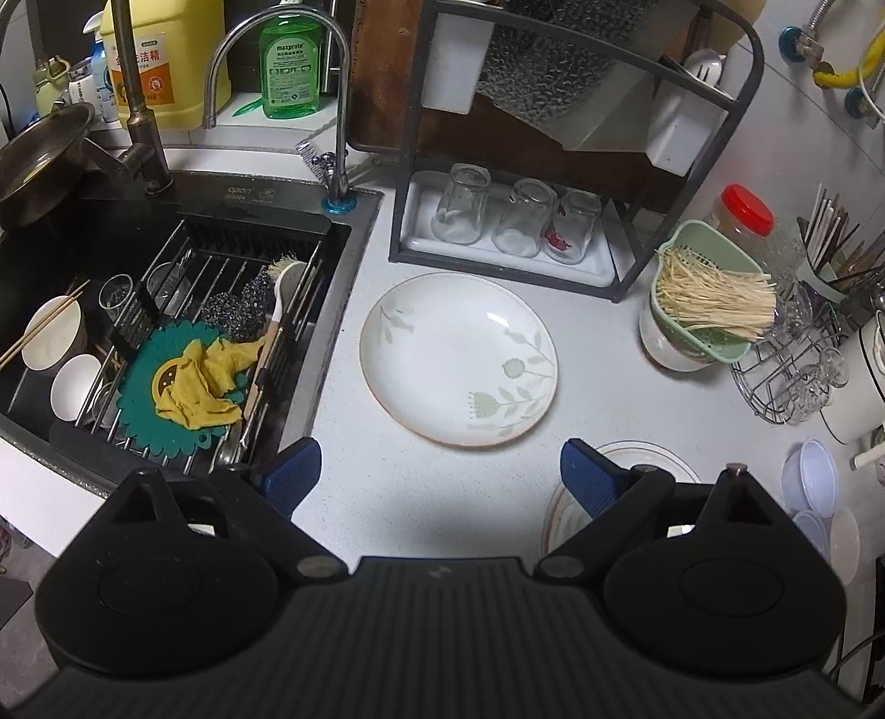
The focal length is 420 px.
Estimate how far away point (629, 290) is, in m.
0.51
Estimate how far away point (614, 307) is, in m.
0.49
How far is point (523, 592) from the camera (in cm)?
5.3
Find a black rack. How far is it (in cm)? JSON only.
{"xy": [628, 208], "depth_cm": 46.0}
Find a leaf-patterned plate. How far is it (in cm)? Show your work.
Location: (456, 358)
Opposite edges: (362, 327), (555, 391)
Size in pixels = √((555 - 362)² + (391 - 327)²) = 203 px
Real size ≈ 18.5 cm
Depth = focal length × real size / size in pixels = 420 × 18.5 / 203 = 38.3 cm
